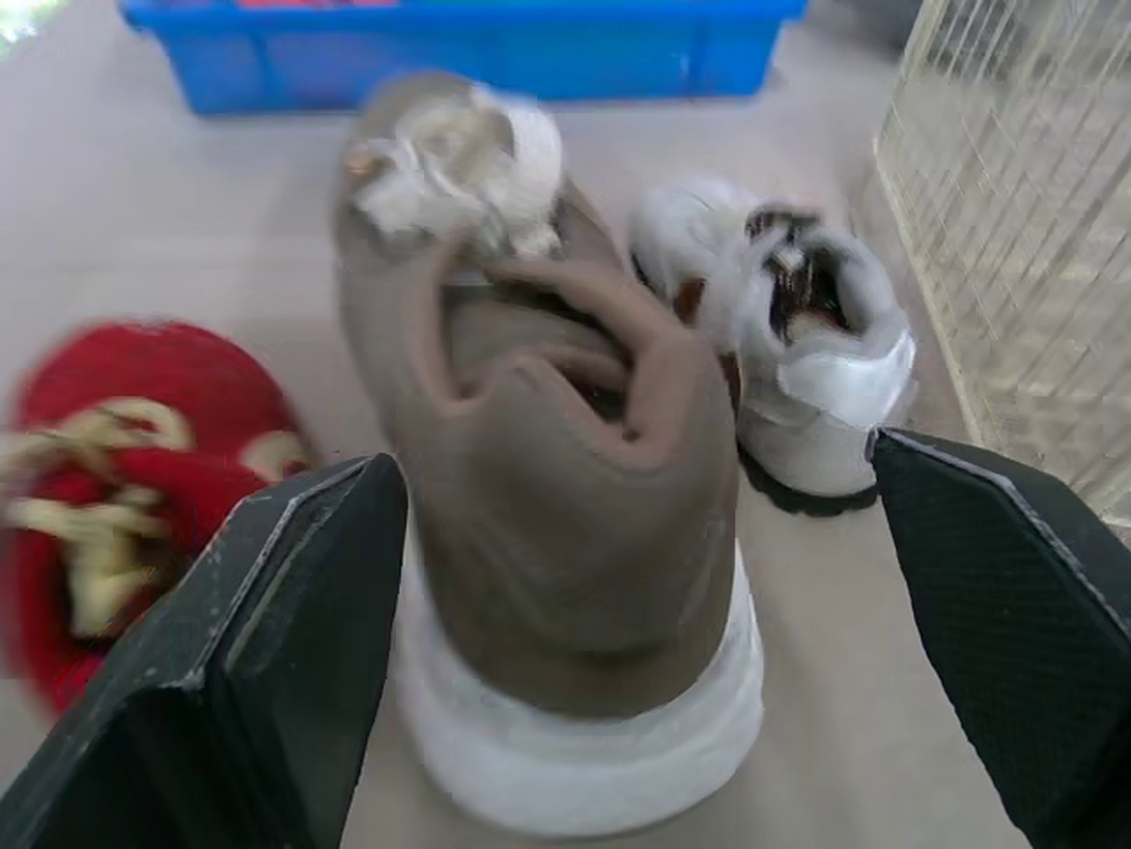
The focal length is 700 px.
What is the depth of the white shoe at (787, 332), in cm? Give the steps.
Physical span ~ 4.7 cm
Edge pixels: (732, 363), (887, 279)
Span in the image = sqrt((887 - 732)**2 + (363 - 279)**2) = 176 px
Depth = focal length * physical span / span in the image = 700 * 4.7 / 176 = 18.7 cm
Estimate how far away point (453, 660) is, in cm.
12.8
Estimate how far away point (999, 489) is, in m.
0.072
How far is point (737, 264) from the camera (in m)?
0.203
